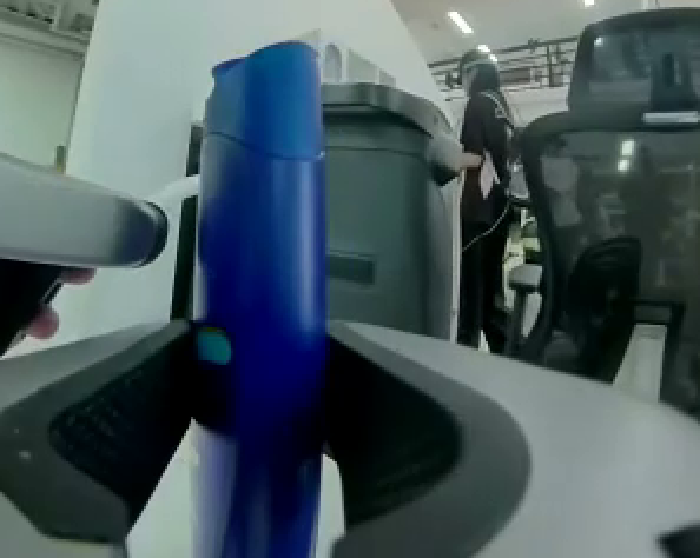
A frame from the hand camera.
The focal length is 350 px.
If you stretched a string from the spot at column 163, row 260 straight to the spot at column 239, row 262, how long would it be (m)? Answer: That's roughly 0.757 m.
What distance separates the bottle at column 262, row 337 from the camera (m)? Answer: 0.095 m or so.
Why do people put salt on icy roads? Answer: Salt lowers the freezing point of water, which helps the ice melt.
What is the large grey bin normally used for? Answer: Holding trash
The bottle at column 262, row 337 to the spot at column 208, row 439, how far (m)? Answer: Close to 0.044 m.
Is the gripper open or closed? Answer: The gripper is partly open, with its jaws around a blue object.
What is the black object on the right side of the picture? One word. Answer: Chair
